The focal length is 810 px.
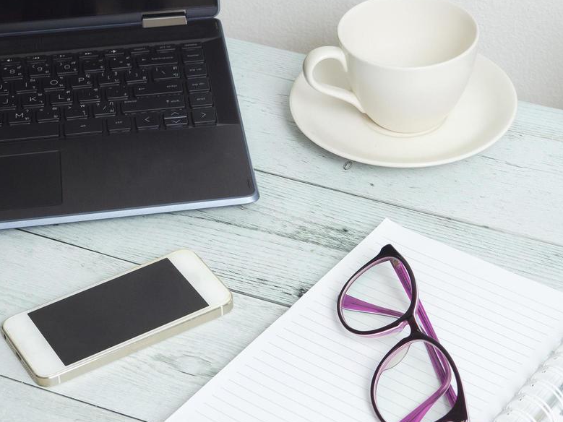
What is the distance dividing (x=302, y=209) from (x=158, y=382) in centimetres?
20

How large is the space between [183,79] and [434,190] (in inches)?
9.8

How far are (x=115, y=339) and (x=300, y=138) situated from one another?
29 centimetres

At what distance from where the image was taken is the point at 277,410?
501 mm

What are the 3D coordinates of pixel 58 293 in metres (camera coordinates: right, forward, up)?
(-0.16, 0.60, -0.06)

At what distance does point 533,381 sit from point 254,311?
19 cm

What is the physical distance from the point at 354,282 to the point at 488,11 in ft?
1.24

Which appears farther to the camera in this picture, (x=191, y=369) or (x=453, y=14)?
(x=453, y=14)

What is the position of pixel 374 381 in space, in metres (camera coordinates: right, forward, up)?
(0.06, 0.50, -0.10)

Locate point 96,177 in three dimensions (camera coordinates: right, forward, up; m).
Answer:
(-0.15, 0.67, 0.03)

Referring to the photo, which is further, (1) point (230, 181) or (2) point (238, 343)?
(1) point (230, 181)

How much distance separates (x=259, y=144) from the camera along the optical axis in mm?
752

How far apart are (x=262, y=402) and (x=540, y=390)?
0.56 feet

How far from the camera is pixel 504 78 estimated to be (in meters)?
0.76

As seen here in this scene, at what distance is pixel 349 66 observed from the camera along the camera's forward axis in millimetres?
679

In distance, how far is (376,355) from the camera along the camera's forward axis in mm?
530

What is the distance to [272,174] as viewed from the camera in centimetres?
71

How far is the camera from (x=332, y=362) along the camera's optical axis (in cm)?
53

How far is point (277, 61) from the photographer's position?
87cm

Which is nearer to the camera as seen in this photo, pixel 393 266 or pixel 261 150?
pixel 393 266

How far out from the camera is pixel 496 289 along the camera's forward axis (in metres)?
0.57
